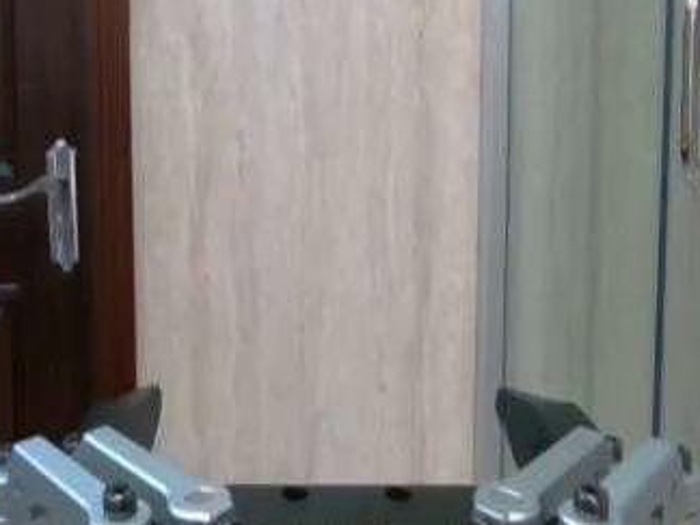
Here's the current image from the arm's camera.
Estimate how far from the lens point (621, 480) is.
155 millimetres

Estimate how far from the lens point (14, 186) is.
1033 millimetres

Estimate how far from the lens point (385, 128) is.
1039 millimetres

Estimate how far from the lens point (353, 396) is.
1078 millimetres

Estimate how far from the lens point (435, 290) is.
1085 millimetres

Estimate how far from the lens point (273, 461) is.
1063 millimetres

